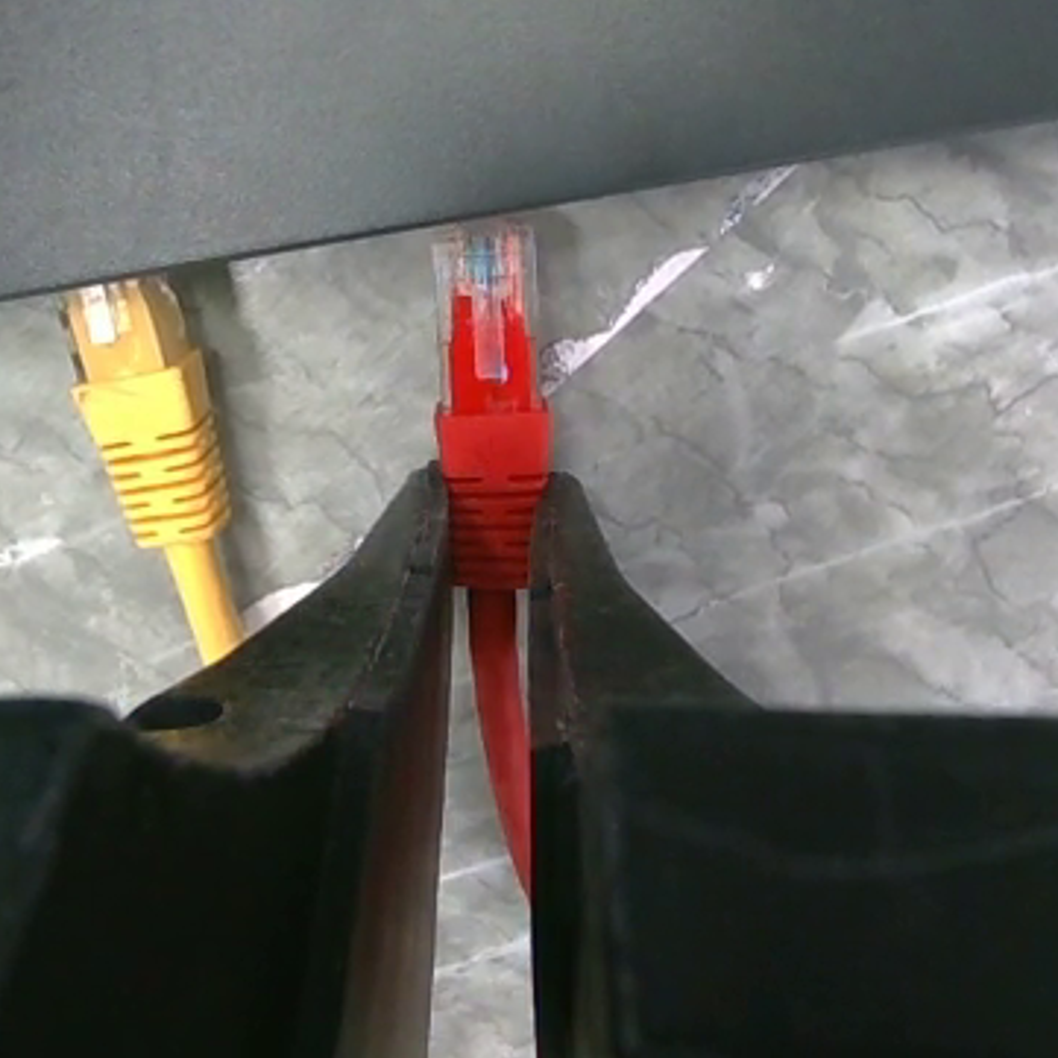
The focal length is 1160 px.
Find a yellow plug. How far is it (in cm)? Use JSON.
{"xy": [145, 402], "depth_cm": 13.4}
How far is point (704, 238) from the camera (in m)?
0.144
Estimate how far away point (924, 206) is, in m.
0.143
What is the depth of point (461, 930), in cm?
9.1
